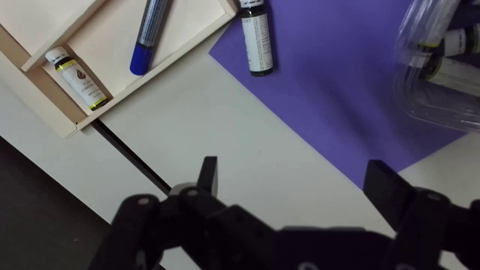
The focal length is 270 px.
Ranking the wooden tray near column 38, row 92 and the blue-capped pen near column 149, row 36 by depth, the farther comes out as the wooden tray.
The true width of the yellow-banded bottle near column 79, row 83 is 2.4 cm.
